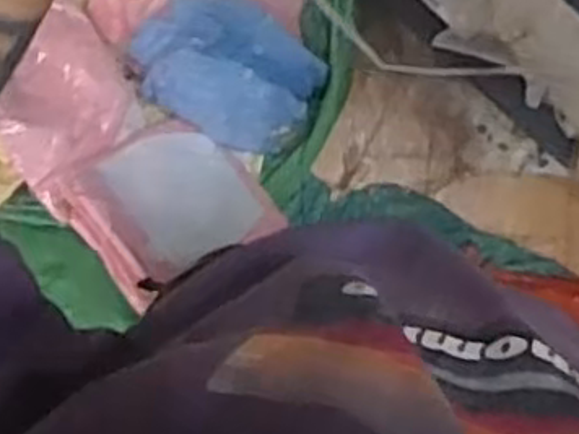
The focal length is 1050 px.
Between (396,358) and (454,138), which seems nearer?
(396,358)

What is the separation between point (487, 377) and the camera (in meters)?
0.41

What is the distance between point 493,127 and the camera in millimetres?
1554

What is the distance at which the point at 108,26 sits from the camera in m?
1.48

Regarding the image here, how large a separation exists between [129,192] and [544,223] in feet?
2.11

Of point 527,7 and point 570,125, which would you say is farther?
point 570,125

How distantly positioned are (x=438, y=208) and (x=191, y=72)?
0.43 m

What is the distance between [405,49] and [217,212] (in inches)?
14.17

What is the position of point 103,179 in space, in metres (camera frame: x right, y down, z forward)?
(-0.254, -0.051, 1.422)

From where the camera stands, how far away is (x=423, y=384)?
14.27 inches

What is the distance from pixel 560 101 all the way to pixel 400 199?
283 millimetres

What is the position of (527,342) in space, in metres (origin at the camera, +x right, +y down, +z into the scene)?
(0.094, 0.050, 0.431)

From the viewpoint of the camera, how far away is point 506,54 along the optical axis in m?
1.20

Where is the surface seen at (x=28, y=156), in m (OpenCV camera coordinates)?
(-0.361, -0.083, 1.431)

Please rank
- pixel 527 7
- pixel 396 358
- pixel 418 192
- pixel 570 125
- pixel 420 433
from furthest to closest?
pixel 418 192 → pixel 570 125 → pixel 527 7 → pixel 396 358 → pixel 420 433

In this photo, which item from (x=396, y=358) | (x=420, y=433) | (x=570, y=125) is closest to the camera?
(x=420, y=433)

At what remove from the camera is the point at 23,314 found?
1.273 ft

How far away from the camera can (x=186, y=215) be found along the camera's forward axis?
1.46 m

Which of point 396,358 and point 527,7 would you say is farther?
point 527,7

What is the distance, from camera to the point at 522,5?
3.714 ft

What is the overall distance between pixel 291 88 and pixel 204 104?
0.408ft

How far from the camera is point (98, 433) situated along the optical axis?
0.32 meters

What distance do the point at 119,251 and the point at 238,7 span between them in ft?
1.18
